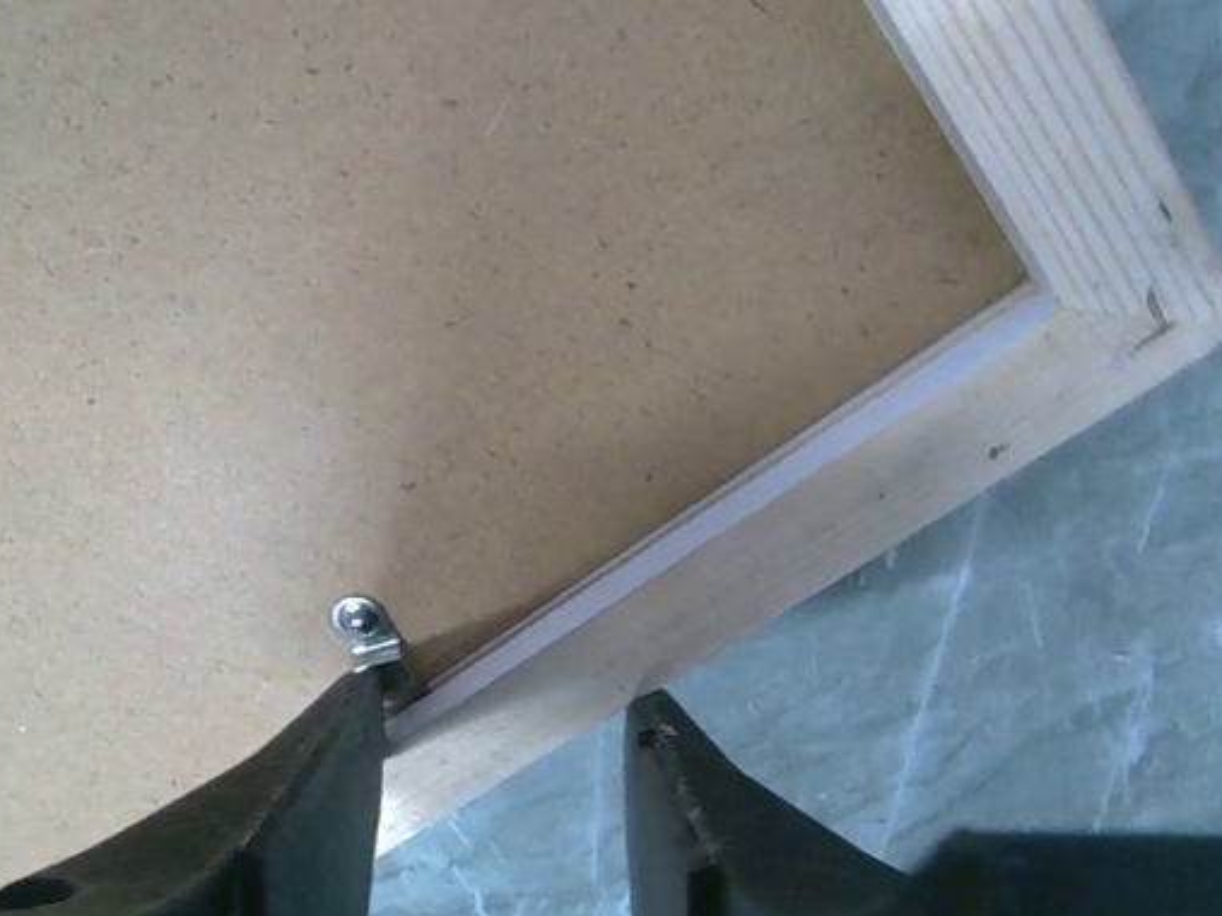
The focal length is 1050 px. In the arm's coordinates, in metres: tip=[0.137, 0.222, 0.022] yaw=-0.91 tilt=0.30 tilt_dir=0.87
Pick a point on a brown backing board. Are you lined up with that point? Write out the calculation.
Brown backing board: pixel (87, 326)
Where the gripper would land: (513, 693)
Offset right in the image ≈ -0.052 m
Offset up in the image ≈ 0.052 m
Image right, in the arm's axes = (cos(yaw), sin(yaw)) = (cos(-0.91), sin(-0.91)) = (0.614, -0.790)
Image up, in the arm's axes = (-sin(yaw), cos(yaw)) = (0.790, 0.614)
Move = offset right × image right + offset up × image up = -0.052 × (0.614, -0.790) + 0.052 × (0.790, 0.614) = (0.009, 0.073) m
Goal = tip + move = (0.137, 0.222) + (0.009, 0.073) = (0.146, 0.295) m
Distance to move = √(0.009² + 0.073²) = 0.074 m
Lined up (within 0.02 m)? 0.074 ≥ 0.02, so no
